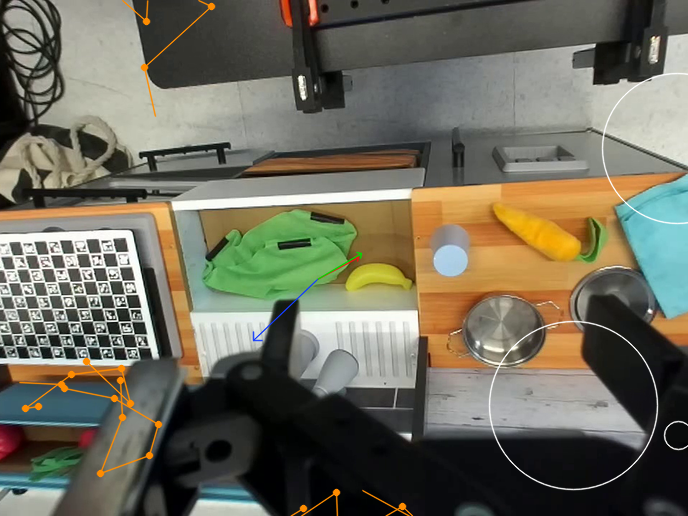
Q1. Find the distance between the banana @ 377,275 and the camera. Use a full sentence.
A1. From the viewpoint of this photo, the banana @ 377,275 is 30.7 in away.

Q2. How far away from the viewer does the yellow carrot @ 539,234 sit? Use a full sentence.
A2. Seen from the camera, the yellow carrot @ 539,234 lies at a depth of 23.2 in.

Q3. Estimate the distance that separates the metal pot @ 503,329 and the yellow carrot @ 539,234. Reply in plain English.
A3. Straight-line distance, the metal pot @ 503,329 to the yellow carrot @ 539,234: 5.8 in.

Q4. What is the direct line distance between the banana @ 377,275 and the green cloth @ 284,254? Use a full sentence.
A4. The distance from the banana @ 377,275 to the green cloth @ 284,254 is 5.6 in.

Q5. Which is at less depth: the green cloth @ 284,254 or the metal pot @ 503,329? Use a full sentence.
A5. Checking the green cloth @ 284,254 against the metal pot @ 503,329, the one with less depth is the metal pot.

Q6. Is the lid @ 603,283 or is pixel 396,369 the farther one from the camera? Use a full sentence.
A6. Between the lid @ 603,283 and pixel 396,369, the greater distance from the camera belongs to pixel 396,369.

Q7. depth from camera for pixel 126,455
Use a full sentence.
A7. Seen from the camera, pixel 126,455 lies at a depth of 3.5 in.

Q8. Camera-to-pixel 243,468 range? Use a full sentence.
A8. Pixel 243,468 has a depth from the camera of 4.5 in.

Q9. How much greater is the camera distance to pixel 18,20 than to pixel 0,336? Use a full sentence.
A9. From the camera, pixel 18,20 is more distant than pixel 0,336 by 20.5 in.

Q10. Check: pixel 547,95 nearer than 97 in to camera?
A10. Yes.

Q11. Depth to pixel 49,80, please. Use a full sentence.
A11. In this image, the depth of pixel 49,80 is roughly 53.7 in.

